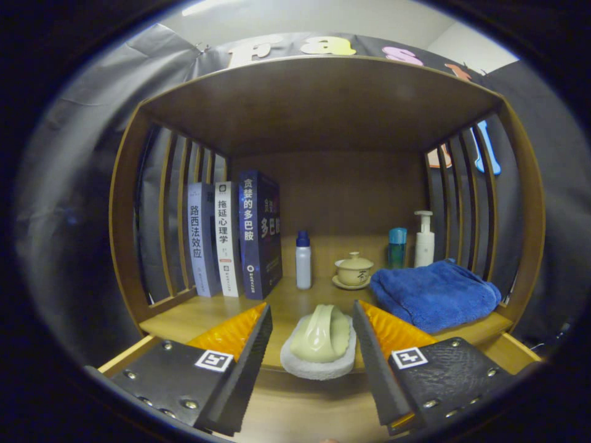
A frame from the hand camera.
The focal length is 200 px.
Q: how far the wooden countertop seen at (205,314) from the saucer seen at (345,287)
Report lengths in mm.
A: Just about 267 mm.
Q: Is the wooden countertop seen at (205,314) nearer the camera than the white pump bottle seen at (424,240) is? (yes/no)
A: Yes.
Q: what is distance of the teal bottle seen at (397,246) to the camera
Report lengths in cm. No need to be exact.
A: Somewhere near 39 cm.
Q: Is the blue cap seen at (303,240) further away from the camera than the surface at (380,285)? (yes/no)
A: Yes.
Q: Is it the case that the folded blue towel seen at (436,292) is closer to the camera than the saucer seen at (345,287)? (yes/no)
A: Yes.
